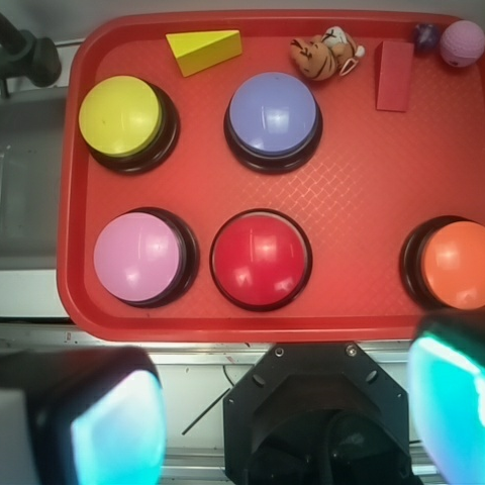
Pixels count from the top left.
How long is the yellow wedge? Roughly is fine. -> 60 mm
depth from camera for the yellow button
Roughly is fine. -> 271 mm
